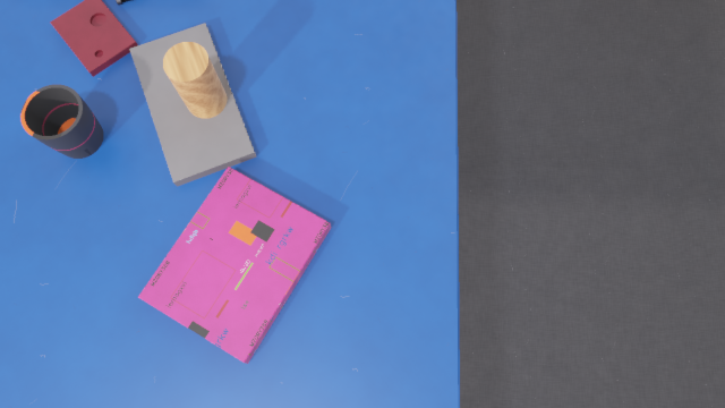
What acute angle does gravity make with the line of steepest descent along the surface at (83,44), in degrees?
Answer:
about 90°
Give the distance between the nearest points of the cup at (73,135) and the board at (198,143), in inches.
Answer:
about 2 inches
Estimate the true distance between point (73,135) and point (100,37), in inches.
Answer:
about 5 inches
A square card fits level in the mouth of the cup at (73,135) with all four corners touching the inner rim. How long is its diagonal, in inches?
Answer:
about 2 inches
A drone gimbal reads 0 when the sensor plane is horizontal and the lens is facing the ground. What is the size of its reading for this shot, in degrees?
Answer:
about 18°
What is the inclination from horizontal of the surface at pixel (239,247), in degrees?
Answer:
about 0°
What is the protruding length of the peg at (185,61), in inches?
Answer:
about 3 inches
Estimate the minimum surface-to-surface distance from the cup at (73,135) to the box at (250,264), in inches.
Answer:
about 5 inches
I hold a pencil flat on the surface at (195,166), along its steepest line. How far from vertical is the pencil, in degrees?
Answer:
about 89°
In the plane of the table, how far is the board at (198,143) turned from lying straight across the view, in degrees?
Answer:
about 68°
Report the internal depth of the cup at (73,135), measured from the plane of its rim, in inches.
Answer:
about 2 inches
